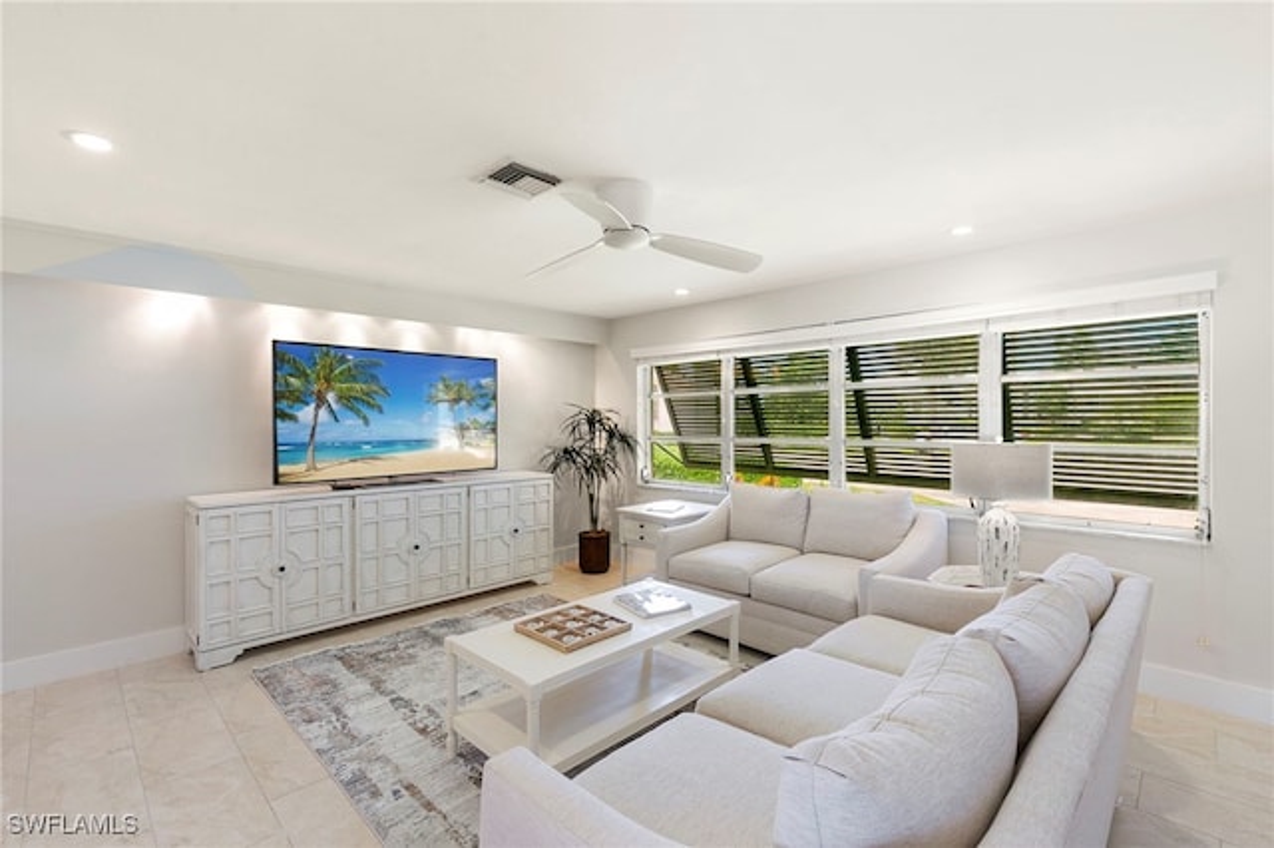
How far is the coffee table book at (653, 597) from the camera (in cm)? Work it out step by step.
Edges: (615, 601), (687, 601)
Actual size ≈ 35.7 cm
Size in the image = 687 - 615 = 72 px
Focal length ≈ 570 px
Distance from the camera = focal length · actual size / size in the image = 570 · 35.7 / 72 = 282.6 cm
